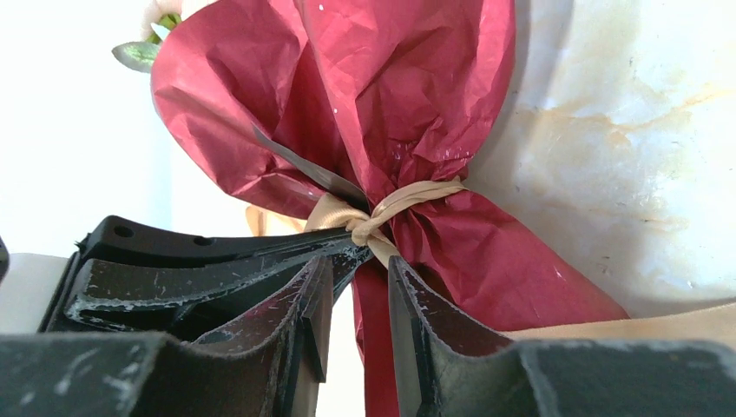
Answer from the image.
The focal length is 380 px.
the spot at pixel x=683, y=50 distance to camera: 14 cm.
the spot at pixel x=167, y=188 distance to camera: 65 cm.
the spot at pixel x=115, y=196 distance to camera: 62 cm.
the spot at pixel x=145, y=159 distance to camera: 64 cm.
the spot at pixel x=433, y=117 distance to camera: 15 cm.
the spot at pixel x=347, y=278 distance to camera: 18 cm.
